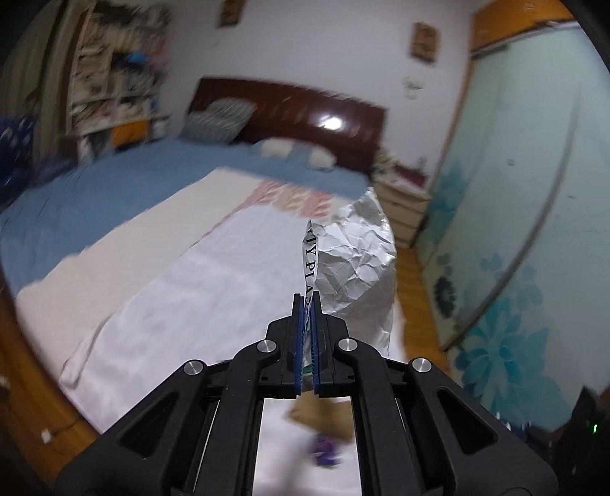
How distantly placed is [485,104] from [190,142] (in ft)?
7.727

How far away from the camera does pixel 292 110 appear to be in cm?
180.2

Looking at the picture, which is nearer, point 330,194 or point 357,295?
point 357,295

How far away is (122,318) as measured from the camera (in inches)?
13.17

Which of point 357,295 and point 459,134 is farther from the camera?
point 459,134

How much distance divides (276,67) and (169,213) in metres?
1.860

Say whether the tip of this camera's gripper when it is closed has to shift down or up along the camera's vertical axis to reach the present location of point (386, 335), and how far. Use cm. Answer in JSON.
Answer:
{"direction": "down", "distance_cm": 3.4}

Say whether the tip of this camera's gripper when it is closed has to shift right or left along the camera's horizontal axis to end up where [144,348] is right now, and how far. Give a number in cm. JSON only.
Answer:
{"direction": "left", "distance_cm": 28.0}

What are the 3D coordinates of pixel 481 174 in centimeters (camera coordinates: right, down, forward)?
(112.6, -45.8, 115.4)

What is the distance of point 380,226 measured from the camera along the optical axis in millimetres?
161

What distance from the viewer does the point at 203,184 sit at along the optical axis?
3.196 ft

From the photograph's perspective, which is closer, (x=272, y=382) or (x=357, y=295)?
(x=272, y=382)

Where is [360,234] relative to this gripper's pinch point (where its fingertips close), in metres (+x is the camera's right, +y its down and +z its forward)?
(0.036, -0.042, 0.023)

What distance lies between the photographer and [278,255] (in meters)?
0.664

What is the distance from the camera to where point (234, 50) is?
1665 millimetres

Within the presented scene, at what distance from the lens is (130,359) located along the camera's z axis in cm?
27.2

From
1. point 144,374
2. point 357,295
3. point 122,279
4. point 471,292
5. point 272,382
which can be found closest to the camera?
point 272,382

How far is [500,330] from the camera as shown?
726 mm

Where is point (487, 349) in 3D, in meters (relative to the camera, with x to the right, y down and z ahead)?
(0.831, 0.474, 0.759)

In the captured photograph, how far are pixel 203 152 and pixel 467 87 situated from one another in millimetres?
2350

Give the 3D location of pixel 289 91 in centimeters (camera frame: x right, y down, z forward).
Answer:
(-14.6, -137.6, 177.1)

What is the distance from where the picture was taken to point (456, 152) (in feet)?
5.104

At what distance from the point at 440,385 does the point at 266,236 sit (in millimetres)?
699

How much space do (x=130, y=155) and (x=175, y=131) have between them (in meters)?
1.230

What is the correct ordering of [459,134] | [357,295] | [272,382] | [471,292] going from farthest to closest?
[459,134] > [471,292] > [357,295] > [272,382]

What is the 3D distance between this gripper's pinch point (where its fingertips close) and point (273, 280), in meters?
0.446

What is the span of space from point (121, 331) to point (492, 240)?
146.5 centimetres
